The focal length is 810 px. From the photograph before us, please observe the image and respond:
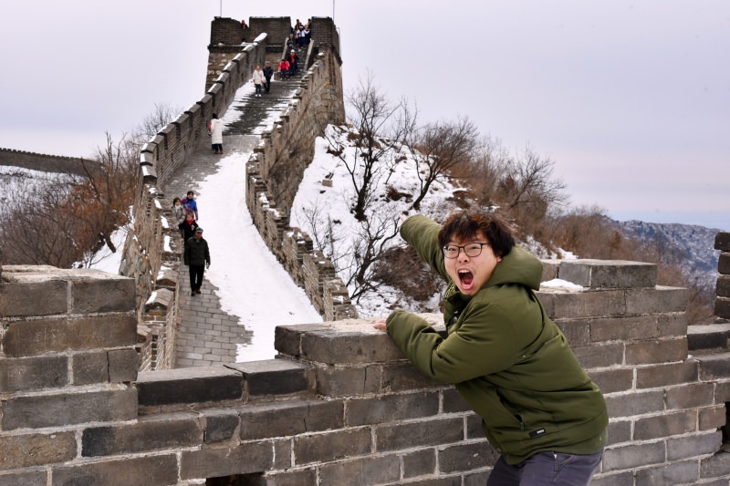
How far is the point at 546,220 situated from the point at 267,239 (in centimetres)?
2692

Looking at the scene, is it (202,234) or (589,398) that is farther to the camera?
(202,234)

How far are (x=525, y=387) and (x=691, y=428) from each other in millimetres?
2394

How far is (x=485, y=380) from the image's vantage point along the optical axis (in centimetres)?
356

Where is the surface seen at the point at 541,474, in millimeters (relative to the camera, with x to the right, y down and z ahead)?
(743, 975, 3400)

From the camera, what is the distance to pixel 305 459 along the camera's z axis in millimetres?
3969

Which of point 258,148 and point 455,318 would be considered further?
point 258,148

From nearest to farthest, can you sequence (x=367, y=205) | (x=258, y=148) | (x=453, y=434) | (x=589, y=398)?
1. (x=589, y=398)
2. (x=453, y=434)
3. (x=258, y=148)
4. (x=367, y=205)

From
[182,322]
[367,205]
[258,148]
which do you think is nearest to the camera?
[182,322]

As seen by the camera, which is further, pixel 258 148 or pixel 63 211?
pixel 63 211

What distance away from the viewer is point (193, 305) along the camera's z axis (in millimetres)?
16141

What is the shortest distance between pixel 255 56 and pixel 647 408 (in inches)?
1358

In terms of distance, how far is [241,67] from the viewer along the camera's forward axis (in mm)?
34438

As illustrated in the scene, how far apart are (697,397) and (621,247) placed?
40.4 metres

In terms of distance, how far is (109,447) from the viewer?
351 centimetres

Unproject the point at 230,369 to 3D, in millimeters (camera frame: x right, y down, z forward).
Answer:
(-663, 624, 3980)

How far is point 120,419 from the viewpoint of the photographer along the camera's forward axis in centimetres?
353

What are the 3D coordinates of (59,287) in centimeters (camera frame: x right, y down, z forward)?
(-127, 19, 335)

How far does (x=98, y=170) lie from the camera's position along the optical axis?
4784 centimetres

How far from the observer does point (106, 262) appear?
3136 cm

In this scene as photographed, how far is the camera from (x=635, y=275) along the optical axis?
193 inches

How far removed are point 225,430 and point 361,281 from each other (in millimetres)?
23780

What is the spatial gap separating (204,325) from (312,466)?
11.9m
